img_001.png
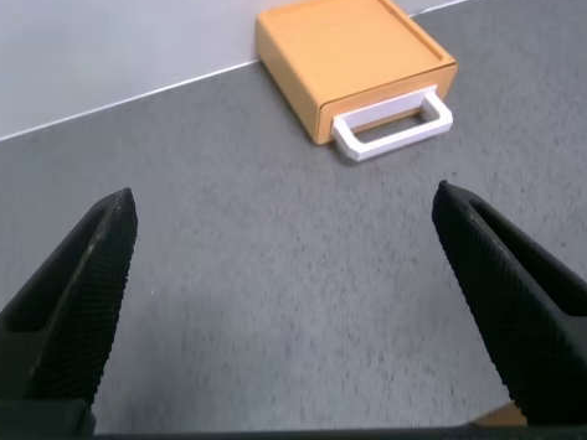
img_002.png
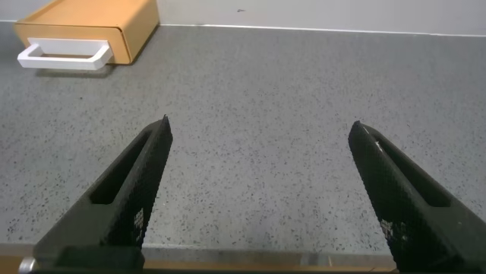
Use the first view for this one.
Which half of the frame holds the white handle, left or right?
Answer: Right.
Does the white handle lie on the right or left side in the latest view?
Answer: Left.
